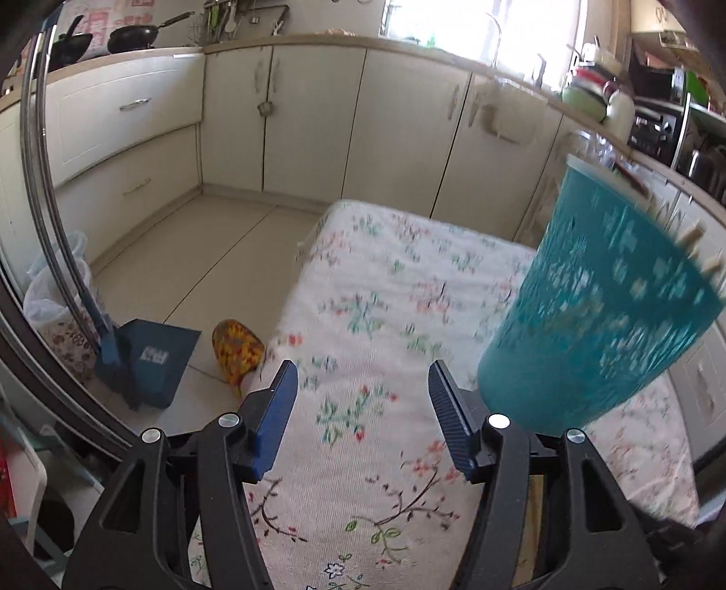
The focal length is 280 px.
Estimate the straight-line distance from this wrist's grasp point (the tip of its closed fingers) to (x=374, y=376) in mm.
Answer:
47

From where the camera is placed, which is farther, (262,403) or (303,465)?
(303,465)

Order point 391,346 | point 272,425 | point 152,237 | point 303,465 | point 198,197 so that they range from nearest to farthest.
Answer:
point 272,425, point 303,465, point 391,346, point 152,237, point 198,197

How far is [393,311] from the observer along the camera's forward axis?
0.720ft

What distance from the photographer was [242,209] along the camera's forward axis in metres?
1.133

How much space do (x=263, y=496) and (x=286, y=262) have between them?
86.9 cm

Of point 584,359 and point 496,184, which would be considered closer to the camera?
point 584,359

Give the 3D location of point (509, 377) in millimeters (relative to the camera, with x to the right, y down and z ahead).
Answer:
(91, 51, 148)

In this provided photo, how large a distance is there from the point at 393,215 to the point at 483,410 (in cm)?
29.0

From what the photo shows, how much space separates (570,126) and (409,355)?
1.079 meters

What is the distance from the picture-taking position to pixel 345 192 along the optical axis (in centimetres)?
107.8

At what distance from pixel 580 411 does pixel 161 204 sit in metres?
1.377

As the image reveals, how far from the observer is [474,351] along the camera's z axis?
20.4 cm

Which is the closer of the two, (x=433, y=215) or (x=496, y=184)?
(x=496, y=184)

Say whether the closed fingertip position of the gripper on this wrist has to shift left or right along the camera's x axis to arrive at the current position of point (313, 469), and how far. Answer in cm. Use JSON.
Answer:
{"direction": "left", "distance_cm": 2.5}

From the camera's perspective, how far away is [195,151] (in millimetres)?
1013

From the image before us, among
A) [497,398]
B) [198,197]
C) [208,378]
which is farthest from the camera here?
[198,197]

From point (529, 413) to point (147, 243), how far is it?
1243 mm

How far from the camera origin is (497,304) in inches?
9.95

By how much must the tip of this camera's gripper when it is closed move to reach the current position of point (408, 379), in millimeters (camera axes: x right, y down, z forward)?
(31, 21, 45)

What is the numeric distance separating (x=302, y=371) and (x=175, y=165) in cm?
125.1

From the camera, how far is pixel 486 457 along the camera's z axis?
6.3 cm

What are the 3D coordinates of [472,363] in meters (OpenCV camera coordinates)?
(0.084, 0.052, 0.194)

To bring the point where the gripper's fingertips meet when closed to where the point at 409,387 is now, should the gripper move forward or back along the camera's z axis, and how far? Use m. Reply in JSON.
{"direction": "forward", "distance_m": 0.040}

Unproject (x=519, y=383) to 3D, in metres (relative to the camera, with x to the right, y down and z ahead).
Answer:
(0.093, 0.052, 0.140)

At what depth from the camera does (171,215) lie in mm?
1031

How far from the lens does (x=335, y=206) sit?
33.7 centimetres
